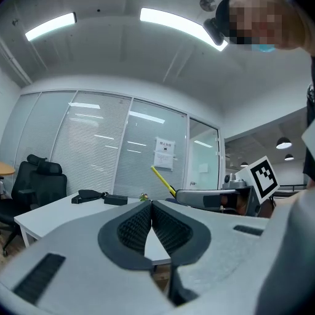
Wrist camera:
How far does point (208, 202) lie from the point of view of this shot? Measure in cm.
Around 13.7 centimeters.
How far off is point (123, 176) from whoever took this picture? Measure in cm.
Estimated at 119.1 centimeters.
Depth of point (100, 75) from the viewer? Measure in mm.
The camera is 1237 millimeters from point (100, 75).
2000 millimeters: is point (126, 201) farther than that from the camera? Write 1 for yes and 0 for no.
0
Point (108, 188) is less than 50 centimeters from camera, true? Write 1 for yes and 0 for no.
0
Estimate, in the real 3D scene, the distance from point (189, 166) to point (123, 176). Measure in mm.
Somewhere around 1075 millimeters.
